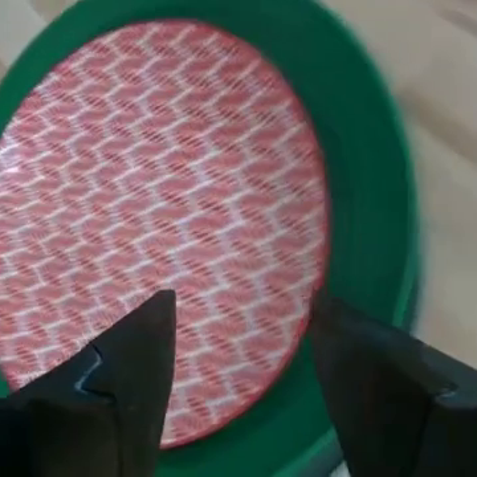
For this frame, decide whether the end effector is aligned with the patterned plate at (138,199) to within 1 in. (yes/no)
No.
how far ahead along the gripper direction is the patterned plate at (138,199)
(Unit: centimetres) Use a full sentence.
In the gripper's forward direction, the gap from the tips to the patterned plate at (138,199) measures 12.1 cm.
